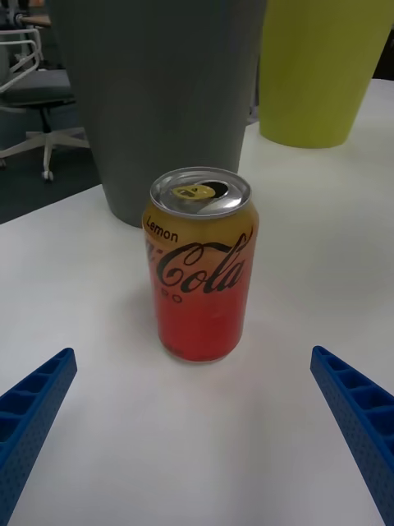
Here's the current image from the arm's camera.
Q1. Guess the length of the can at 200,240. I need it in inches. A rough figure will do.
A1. 5 inches or so.

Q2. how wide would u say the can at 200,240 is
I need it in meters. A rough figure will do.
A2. My estimate is 0.06 meters.

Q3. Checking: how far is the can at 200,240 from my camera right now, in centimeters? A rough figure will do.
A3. The depth is 16 centimeters.

